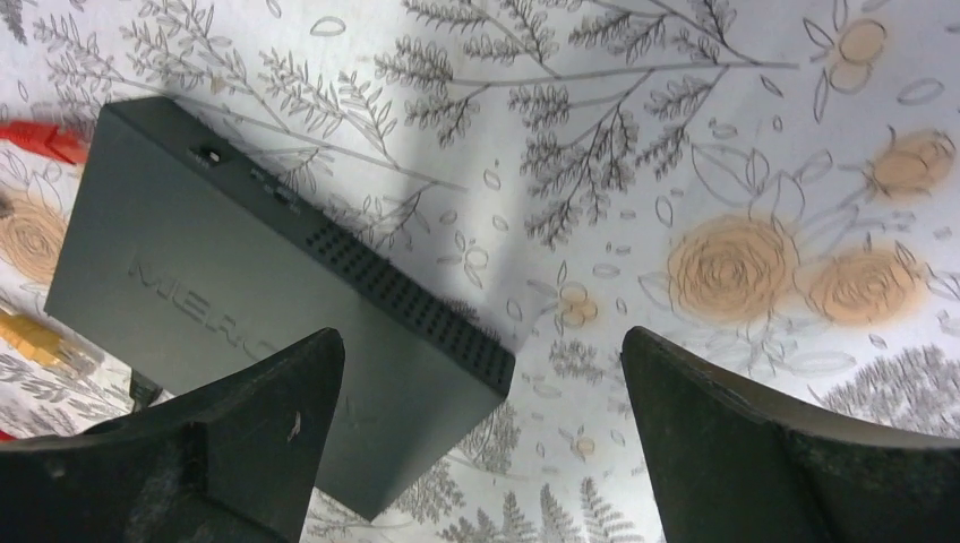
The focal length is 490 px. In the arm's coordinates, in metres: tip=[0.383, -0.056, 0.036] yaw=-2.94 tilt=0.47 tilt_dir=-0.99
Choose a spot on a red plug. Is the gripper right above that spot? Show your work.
Red plug: at (41, 138)
Spot straight below the gripper: (500, 287)
Gap right in the picture ≈ -0.163 m
Gap up in the picture ≈ 0.053 m
Picture right, in the arm's axes = (cos(yaw), sin(yaw)) = (cos(-2.94), sin(-2.94)) = (-0.980, -0.200)
Picture up, in the arm's axes = (-sin(yaw), cos(yaw)) = (0.200, -0.980)
Move = gap right × picture right + gap up × picture up = -0.163 × (-0.980, -0.200) + 0.053 × (0.200, -0.980) = (0.170, -0.019) m
Target = tip + move = (0.383, -0.056) + (0.170, -0.019) = (0.553, -0.075) m
Distance to move = √(0.170² + (-0.019)²) = 0.171 m
Lined up (within 0.02 m)? 0.171 ≥ 0.02, so no
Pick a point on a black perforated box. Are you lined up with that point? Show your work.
Black perforated box: at (208, 270)
Spot straight below the gripper: (500, 287)
Gap right in the picture ≈ -0.098 m
Gap up in the picture ≈ 0.012 m
Picture right, in the arm's axes = (cos(yaw), sin(yaw)) = (cos(-2.94), sin(-2.94)) = (-0.980, -0.200)
Picture up, in the arm's axes = (-sin(yaw), cos(yaw)) = (0.200, -0.980)
Move = gap right × picture right + gap up × picture up = -0.098 × (-0.980, -0.200) + 0.012 × (0.200, -0.980) = (0.098, 0.008) m
Target = tip + move = (0.383, -0.056) + (0.098, 0.008) = (0.481, -0.048) m
Distance to move = √(0.098² + 0.008²) = 0.098 m
Lined up (within 0.02 m)? 0.098 ≥ 0.02, so no
